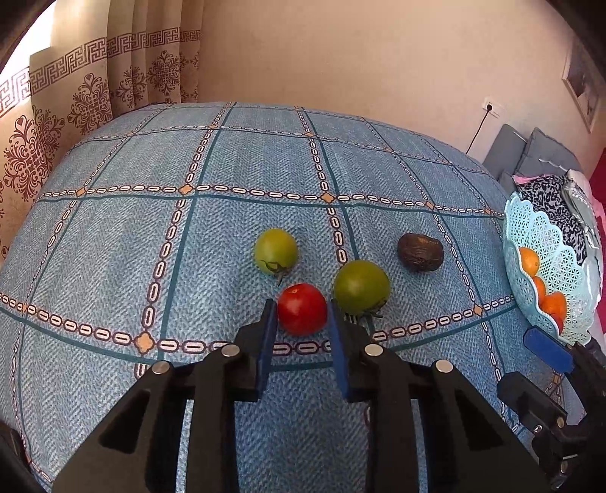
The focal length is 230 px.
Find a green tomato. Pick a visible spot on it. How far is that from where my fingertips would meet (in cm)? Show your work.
Where the fingertips would meet: at (299, 310), depth ≈ 13.1 cm
Green tomato: at (363, 288), depth ≈ 12.7 cm
Ahead = object depth − fingertip depth = 12.7 − 13.1 = -0.4 cm
Right of the fingertips ≈ 3.6 cm
Down from the fingertips ≈ -1.3 cm
Straight-line distance = √(ahead² + right² + down²) = √((-0.4)² + 3.6² + (-1.3)²) = 3.8 cm
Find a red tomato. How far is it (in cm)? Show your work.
Position in the image: (302, 305)
Edges: (302, 283), (302, 335)
Apparent size = 335 − 283 = 52 px
True size ≈ 2.9 cm
Depth = focal length × true size / apparent size = 230 × 2.9 / 52 = 12.8 cm
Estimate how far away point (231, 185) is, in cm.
19.4
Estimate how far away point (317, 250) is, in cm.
17.2
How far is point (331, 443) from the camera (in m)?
0.092
